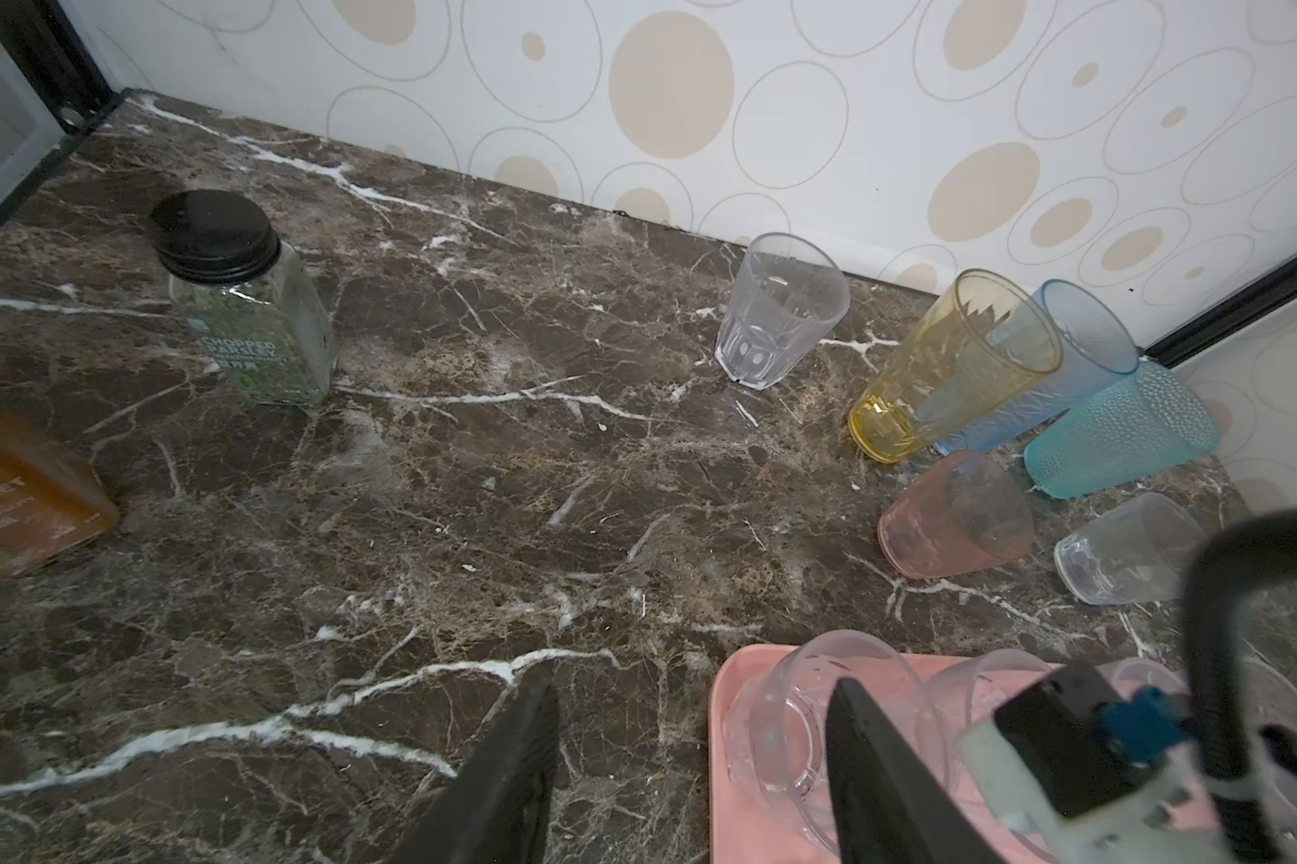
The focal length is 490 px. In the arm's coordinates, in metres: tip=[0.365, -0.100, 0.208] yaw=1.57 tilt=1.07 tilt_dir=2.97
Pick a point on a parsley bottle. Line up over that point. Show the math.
Parsley bottle: at (248, 315)
Spot straight below the gripper: (568, 754)
Error right in the picture ≈ -0.179 m
Error up in the picture ≈ 0.164 m
Picture right, in the arm's axes = (cos(yaw), sin(yaw)) = (cos(1.57), sin(1.57)) = (0.001, 1.000)
Picture up, in the arm's axes = (-sin(yaw), cos(yaw)) = (-1.000, 0.001)
Move = error right · picture right + error up · picture up = -0.179 · (0.001, 1.000) + 0.164 · (-1.000, 0.001) = (-0.164, -0.179) m
New position = tip + move = (0.365, -0.100) + (-0.164, -0.179) = (0.201, -0.279) m
Distance to move = √((-0.164)² + (-0.179)²) = 0.243 m
Lined up before moving (within 0.02 m)? 0.243 ≥ 0.02, so no
